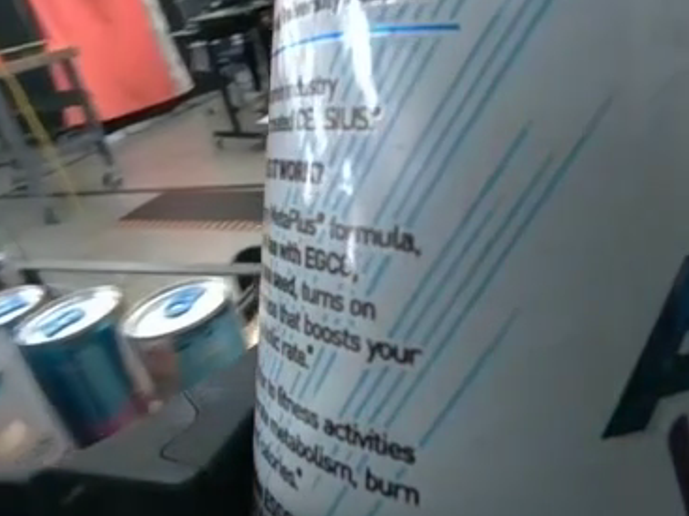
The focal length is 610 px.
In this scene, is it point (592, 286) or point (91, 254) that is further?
point (91, 254)

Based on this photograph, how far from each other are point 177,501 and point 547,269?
0.040 m

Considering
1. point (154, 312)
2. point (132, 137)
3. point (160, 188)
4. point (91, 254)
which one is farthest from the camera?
point (132, 137)

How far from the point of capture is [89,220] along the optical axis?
3.959m

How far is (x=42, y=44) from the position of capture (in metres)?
4.515

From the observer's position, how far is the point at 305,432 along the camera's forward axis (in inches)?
2.46

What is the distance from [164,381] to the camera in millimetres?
303

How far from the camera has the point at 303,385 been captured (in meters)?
0.063

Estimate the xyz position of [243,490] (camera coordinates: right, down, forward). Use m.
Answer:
(-0.012, 0.027, 0.073)

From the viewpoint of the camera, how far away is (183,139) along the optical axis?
17.200ft

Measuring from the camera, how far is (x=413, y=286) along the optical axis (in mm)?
55

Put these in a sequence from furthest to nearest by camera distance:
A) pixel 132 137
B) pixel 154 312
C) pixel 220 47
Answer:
pixel 132 137
pixel 220 47
pixel 154 312

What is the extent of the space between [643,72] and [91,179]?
5048 millimetres

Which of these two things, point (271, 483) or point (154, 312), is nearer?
point (271, 483)

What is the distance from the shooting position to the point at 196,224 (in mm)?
3471

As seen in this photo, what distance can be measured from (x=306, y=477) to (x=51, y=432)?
28.0cm

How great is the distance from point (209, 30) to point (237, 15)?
21.9 cm

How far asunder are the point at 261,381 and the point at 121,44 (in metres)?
5.393

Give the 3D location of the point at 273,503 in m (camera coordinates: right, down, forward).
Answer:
(-0.007, 0.026, 0.067)

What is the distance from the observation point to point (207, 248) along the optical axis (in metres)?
3.131

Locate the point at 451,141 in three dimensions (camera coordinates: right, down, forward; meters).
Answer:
(0.009, -0.010, 0.052)

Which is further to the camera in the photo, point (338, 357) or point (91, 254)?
point (91, 254)

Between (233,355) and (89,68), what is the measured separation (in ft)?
16.512
